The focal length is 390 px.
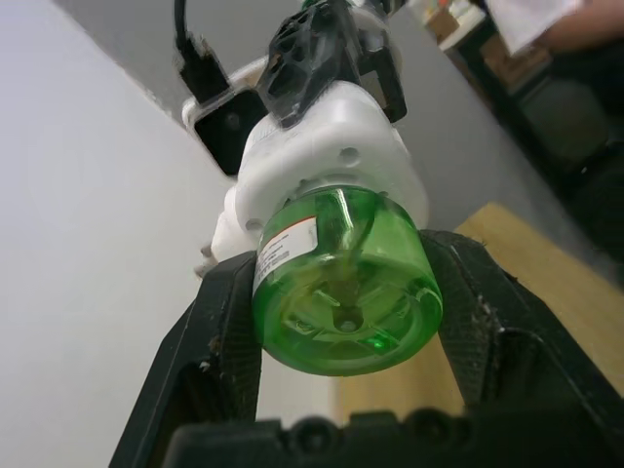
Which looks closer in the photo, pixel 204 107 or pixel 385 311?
pixel 385 311

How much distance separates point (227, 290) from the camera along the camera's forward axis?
3.13 inches

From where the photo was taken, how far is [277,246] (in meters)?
0.09

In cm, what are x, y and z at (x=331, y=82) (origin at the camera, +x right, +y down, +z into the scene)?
(0.6, -4.7, 12.0)

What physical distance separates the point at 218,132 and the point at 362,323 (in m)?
0.14

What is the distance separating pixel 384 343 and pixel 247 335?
0.03m

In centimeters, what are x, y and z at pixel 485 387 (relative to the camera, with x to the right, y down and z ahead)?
(3.1, 2.8, 6.9)

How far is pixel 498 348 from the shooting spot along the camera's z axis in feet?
0.21

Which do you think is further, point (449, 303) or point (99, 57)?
point (99, 57)

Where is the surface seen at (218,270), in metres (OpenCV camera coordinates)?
(-0.022, 0.009, 0.089)

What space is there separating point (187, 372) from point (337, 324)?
3.5 cm

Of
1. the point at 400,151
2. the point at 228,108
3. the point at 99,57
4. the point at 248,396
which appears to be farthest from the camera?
the point at 99,57

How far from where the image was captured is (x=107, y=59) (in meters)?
0.69

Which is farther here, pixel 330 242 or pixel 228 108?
pixel 228 108

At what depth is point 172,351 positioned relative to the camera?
6.6cm

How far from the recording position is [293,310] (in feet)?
0.27

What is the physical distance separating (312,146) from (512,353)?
6.6 cm

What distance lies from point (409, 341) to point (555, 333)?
33mm

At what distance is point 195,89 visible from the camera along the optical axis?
0.648 ft

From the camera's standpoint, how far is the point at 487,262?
3.04 inches

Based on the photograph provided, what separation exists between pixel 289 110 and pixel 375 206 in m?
0.04

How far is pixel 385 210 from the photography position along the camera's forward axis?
0.09 m

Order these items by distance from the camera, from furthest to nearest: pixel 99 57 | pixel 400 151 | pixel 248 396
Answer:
pixel 99 57, pixel 400 151, pixel 248 396
